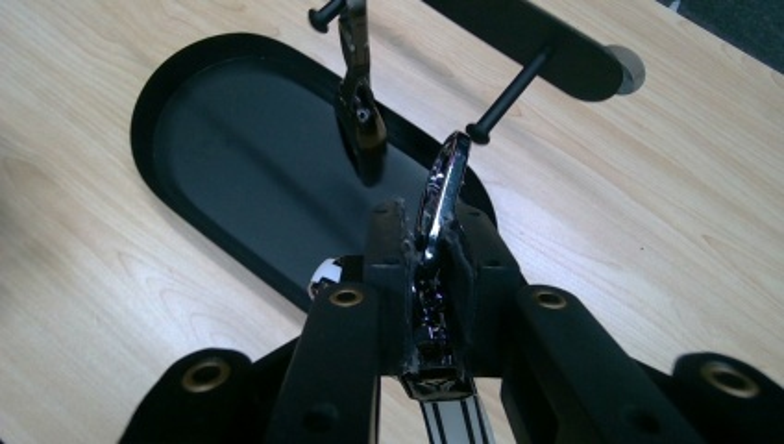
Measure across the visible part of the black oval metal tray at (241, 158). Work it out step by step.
Actual size ≈ 16.3 cm
Edge pixels: (211, 238), (334, 74)
Size in the image = √((334 − 211)² + (238 − 74)²) = 205 px
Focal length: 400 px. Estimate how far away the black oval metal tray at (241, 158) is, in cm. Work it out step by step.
Distance from the camera = focal length × actual size / size in the image = 400 × 16.3 / 205 = 31.8 cm
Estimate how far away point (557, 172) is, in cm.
32.7
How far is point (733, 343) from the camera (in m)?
0.299
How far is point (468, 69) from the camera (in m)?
0.347
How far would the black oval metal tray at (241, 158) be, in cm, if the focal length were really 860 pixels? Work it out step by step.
Distance from the camera = focal length × actual size / size in the image = 860 × 16.3 / 205 = 68.4 cm
